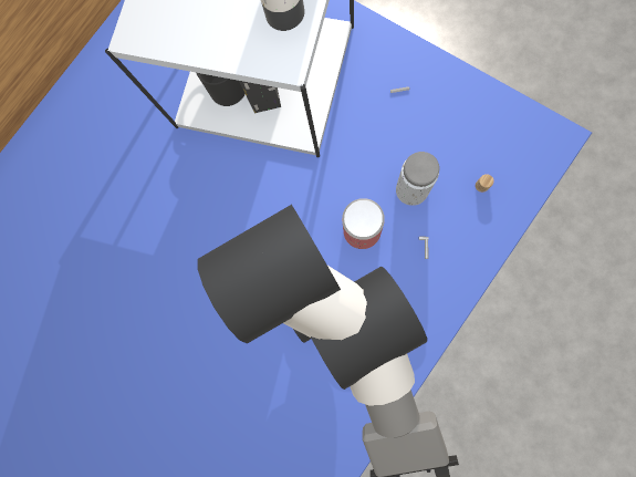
Q: Compared with the spot at <217, 80>, is the spot at <334, 429> farther from the camera? Write 1 for yes and 0 for no.
A: 0
Q: Is the can at <363, 223> less than 400 mm out from the lens? Write 1 for yes and 0 for no.
A: 0
Q: Work out how far the jar at <417, 178> is from the camera's viewpoint. Reply in plain English.
A: Roughly 743 mm.
Q: Is the spot at <319, 2> in front of the spot at <310, 75>, as seen from the camera? Write 1 for yes and 0 for no.
A: 1
Q: Tell me how far into the scene the spot at <171, 75> sits, measured from the camera. Reply in plain English.
A: 970 mm.
